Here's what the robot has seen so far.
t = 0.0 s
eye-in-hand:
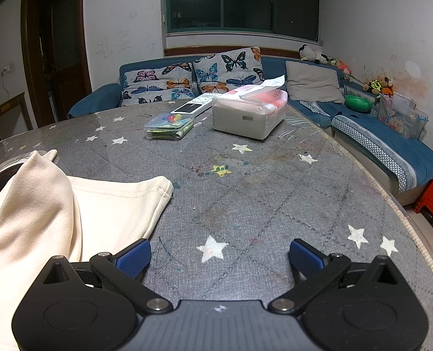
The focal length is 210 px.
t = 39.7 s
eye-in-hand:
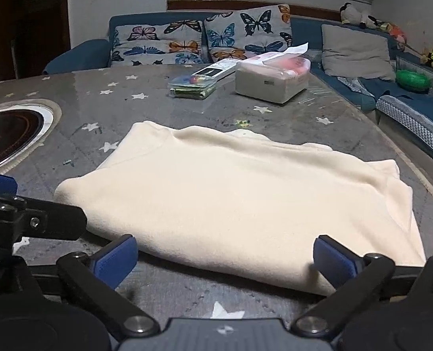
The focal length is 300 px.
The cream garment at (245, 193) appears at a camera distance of 9 inches.
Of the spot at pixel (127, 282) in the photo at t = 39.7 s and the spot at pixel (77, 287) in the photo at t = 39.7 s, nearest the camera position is the spot at pixel (77, 287) in the photo at t = 39.7 s.
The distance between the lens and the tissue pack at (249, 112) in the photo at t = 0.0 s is 11 inches.
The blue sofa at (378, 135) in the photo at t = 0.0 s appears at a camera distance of 44 inches.
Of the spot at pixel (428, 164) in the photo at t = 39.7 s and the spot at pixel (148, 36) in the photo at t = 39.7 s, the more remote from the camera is the spot at pixel (148, 36) in the photo at t = 39.7 s.
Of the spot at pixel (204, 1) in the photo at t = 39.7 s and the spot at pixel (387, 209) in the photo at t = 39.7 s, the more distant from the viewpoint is the spot at pixel (204, 1) in the photo at t = 39.7 s.
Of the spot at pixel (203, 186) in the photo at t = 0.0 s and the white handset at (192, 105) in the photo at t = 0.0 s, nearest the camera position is the spot at pixel (203, 186) in the photo at t = 0.0 s.
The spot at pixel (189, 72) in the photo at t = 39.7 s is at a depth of 23 inches.
